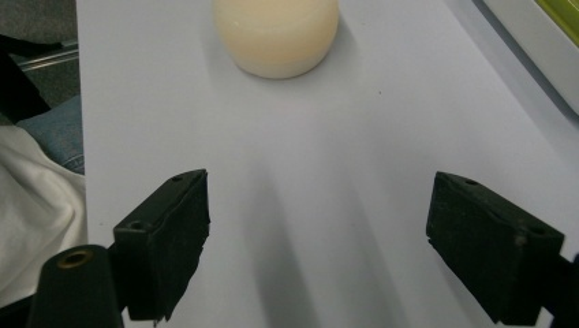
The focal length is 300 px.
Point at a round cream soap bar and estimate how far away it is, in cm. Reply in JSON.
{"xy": [276, 32], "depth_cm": 13.7}
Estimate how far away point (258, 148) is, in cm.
15.2
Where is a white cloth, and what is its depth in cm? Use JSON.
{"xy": [43, 208], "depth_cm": 24.1}
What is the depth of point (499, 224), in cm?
6.4
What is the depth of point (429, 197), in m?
0.137
